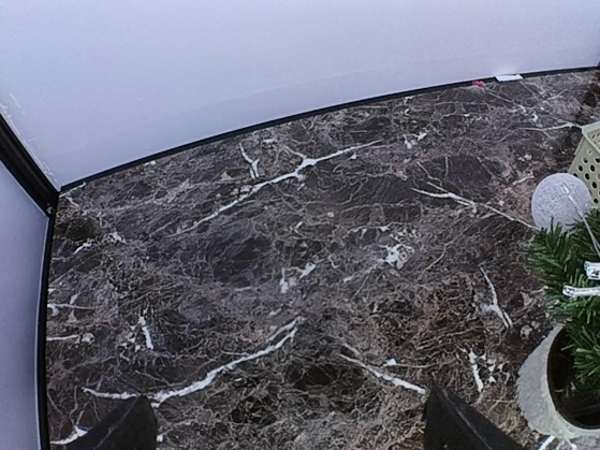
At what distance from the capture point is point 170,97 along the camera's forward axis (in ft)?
1.480

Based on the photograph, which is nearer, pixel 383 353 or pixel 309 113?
pixel 383 353

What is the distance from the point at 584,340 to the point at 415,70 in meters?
0.488

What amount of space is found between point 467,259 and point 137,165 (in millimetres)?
436

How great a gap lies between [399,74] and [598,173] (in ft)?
1.078

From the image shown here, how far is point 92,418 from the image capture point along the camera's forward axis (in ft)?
0.934

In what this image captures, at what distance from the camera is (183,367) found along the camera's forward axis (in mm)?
316

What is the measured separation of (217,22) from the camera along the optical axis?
0.392 metres

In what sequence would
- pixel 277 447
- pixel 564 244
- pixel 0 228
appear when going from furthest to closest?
pixel 0 228 > pixel 277 447 > pixel 564 244

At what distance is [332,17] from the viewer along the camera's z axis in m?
0.430

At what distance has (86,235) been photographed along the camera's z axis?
1.355ft

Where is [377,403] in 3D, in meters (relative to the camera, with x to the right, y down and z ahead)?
(0.068, 0.153, 0.289)

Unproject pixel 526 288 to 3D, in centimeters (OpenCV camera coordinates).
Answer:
(24.0, 6.7, 33.6)

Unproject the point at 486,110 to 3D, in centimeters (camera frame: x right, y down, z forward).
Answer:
(29.0, -17.5, 50.1)

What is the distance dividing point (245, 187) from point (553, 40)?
0.660 m

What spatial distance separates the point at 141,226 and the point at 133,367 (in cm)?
17.3

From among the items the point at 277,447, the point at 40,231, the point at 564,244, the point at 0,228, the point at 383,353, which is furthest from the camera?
the point at 40,231

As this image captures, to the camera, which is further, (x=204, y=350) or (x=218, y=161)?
(x=218, y=161)

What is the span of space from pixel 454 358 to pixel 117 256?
376 millimetres

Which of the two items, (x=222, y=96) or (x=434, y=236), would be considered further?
(x=222, y=96)

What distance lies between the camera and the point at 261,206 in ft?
1.376

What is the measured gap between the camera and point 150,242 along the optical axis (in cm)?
40.1

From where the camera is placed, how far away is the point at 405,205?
1.336ft
